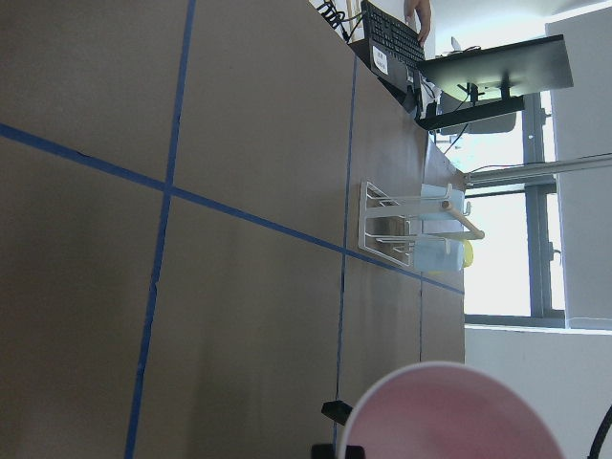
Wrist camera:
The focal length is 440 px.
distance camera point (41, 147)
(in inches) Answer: 14.7 inches
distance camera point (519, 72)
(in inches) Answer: 44.4 inches
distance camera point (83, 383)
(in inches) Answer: 15.4 inches
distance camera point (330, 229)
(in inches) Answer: 30.0 inches
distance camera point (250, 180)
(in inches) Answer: 23.4 inches
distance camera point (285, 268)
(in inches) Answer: 25.5 inches
